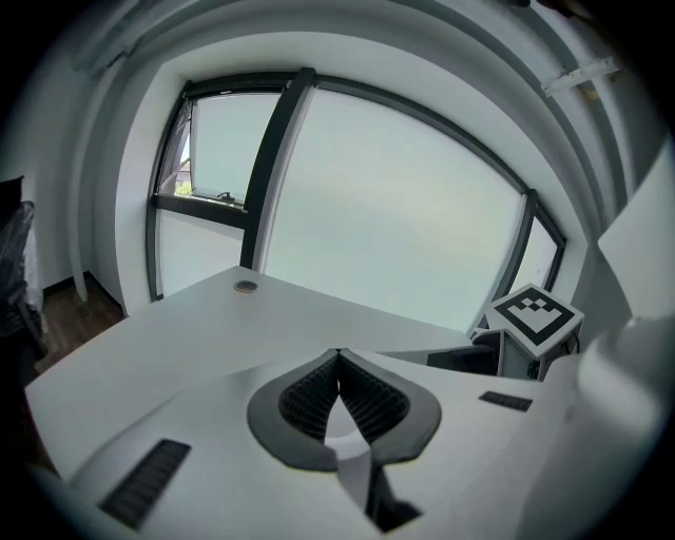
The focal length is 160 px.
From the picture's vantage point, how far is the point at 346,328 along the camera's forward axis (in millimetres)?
370

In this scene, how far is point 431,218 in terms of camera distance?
2.507ft

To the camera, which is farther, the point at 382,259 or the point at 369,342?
the point at 382,259

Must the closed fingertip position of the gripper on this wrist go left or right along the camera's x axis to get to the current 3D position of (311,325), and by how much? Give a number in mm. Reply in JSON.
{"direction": "left", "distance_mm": 65}

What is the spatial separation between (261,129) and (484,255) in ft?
5.22

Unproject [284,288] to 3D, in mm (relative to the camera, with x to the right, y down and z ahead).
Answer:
(-157, 55, 459)

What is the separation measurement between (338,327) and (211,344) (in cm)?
26.0

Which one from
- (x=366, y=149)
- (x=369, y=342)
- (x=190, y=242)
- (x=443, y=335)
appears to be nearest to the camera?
(x=369, y=342)

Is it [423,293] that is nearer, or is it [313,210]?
[313,210]

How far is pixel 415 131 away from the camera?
0.64m

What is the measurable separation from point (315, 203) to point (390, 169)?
0.42 meters

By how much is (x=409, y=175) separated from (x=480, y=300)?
0.97 m

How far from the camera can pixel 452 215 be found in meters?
0.76

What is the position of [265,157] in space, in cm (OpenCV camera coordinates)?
(-33.8, -53.0, 62.2)

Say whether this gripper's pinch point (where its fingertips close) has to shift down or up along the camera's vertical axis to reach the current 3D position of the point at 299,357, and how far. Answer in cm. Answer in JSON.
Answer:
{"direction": "down", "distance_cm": 9.6}

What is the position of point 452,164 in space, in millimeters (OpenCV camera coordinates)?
(648, -594, 677)

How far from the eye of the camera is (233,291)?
35.7 cm

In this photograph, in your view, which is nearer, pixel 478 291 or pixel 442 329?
pixel 442 329

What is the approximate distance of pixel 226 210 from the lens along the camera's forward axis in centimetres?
69.9

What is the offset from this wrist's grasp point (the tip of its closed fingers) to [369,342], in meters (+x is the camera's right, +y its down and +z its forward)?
(0.067, 0.114, 0.234)

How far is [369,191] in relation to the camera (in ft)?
2.41

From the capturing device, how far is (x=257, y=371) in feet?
0.62

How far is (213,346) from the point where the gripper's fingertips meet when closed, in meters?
0.23

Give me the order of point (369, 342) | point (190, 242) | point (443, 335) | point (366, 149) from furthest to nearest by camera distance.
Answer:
1. point (190, 242)
2. point (366, 149)
3. point (443, 335)
4. point (369, 342)

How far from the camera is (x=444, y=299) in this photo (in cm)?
89.1

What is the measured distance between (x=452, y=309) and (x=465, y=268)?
0.29 metres

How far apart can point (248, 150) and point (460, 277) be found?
154.1 cm
